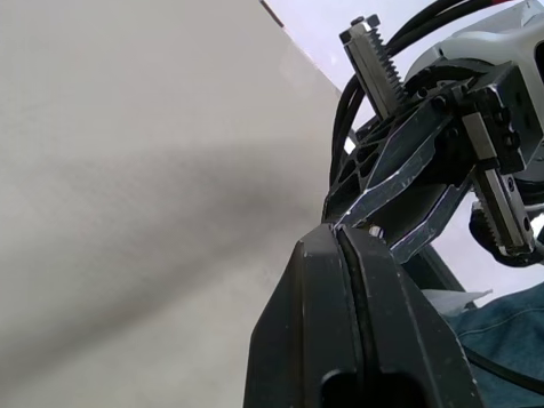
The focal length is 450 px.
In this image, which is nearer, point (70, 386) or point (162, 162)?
point (70, 386)

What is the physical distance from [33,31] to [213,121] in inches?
5.61

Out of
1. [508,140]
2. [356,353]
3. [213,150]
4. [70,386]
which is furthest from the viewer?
[213,150]

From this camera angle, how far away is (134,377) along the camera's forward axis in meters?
0.210

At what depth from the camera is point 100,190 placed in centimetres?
25.7

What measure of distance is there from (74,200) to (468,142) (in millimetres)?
195

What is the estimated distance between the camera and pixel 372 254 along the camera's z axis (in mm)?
77

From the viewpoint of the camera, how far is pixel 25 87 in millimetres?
258

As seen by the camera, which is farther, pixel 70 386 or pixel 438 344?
pixel 70 386

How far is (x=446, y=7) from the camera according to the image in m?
0.187

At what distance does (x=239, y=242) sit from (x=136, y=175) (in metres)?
0.084

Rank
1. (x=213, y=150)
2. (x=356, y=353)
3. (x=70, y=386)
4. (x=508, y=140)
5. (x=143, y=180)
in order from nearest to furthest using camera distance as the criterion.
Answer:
(x=356, y=353), (x=508, y=140), (x=70, y=386), (x=143, y=180), (x=213, y=150)

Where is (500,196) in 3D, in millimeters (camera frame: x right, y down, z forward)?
(89, -3, 171)

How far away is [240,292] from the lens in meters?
0.292

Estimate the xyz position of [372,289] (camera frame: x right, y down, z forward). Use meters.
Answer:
(0.015, 0.013, 0.068)

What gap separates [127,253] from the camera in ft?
0.809

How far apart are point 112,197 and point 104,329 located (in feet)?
0.264

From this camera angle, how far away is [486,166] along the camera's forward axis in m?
0.165

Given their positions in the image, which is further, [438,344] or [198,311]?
[198,311]

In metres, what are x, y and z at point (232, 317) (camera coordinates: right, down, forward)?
(-0.024, 0.069, 0.275)

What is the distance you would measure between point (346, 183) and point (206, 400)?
151mm

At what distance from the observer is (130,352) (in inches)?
8.49
